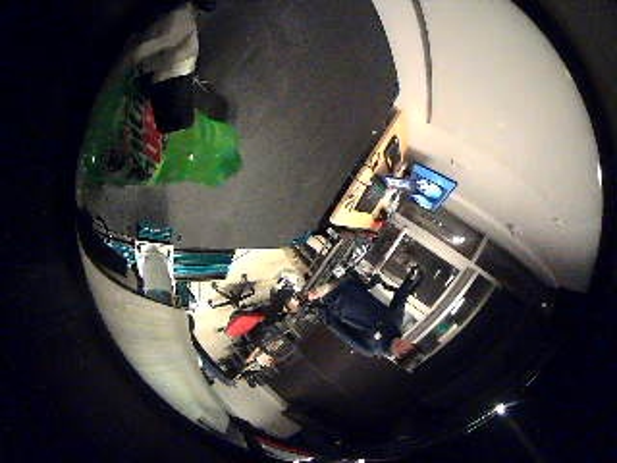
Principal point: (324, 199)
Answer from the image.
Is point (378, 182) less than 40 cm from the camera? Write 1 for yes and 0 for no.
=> 0
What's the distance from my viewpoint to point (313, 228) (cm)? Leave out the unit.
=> 61.0
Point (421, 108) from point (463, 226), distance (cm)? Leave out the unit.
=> 181.9
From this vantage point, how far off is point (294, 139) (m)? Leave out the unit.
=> 0.352
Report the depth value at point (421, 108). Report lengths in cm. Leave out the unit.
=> 67.1
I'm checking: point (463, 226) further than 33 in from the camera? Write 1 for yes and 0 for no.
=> 1
